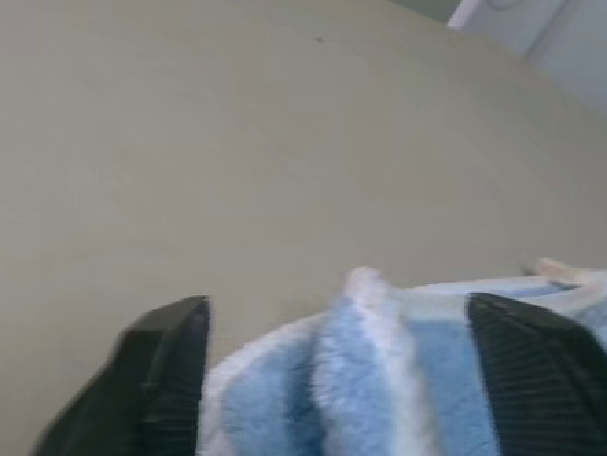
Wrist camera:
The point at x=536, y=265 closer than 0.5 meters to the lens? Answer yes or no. Yes
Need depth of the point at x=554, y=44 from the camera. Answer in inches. 42.4 inches
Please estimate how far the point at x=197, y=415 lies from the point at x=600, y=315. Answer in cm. 22.1 centimeters
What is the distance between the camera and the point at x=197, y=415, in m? 0.087 meters
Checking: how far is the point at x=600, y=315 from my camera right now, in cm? 24.6 centimeters
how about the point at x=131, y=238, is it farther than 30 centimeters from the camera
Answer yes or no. No
